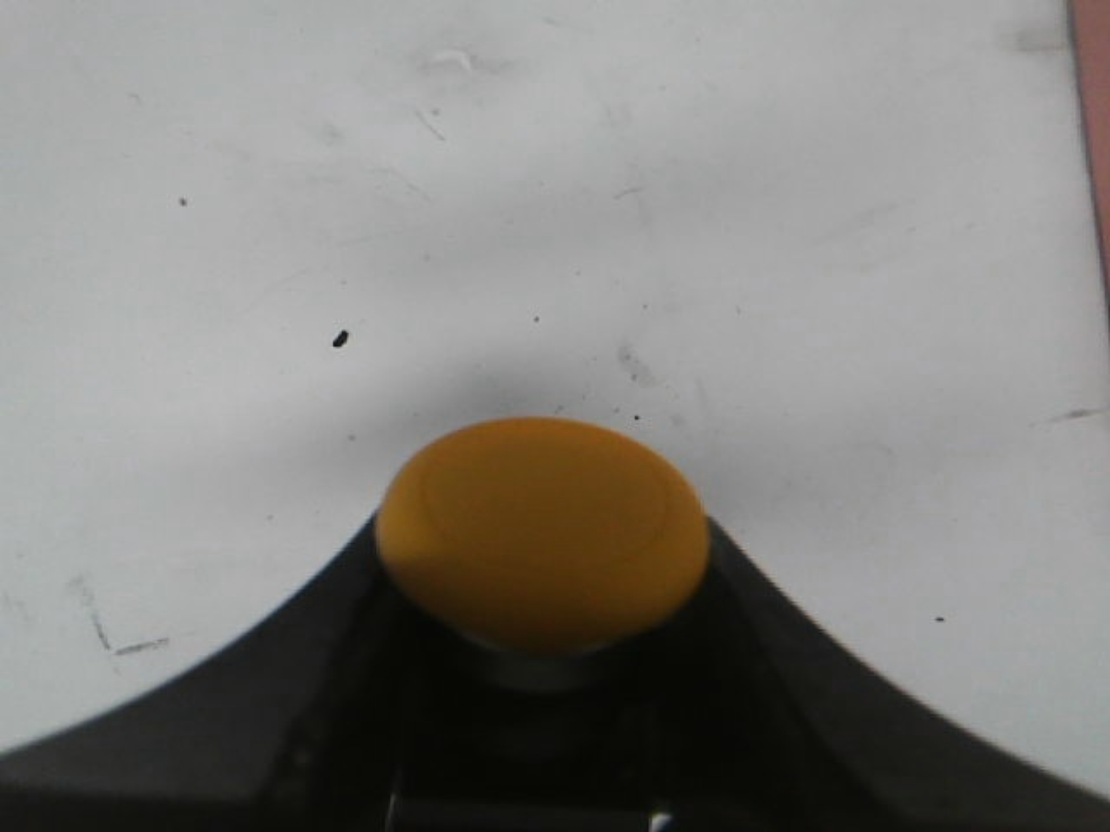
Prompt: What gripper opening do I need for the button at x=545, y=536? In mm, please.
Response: 39 millimetres

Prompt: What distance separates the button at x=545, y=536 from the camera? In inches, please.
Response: 3.8 inches

